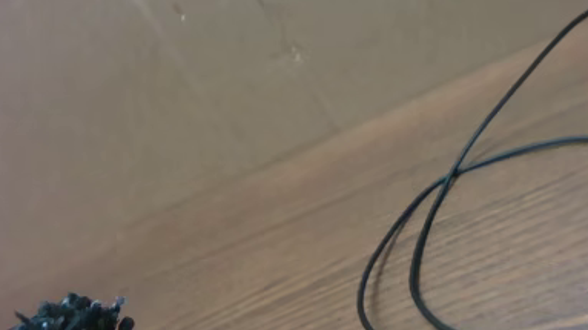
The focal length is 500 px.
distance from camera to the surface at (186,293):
0.546 metres
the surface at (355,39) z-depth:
0.599 metres
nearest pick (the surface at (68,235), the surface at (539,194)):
the surface at (539,194)
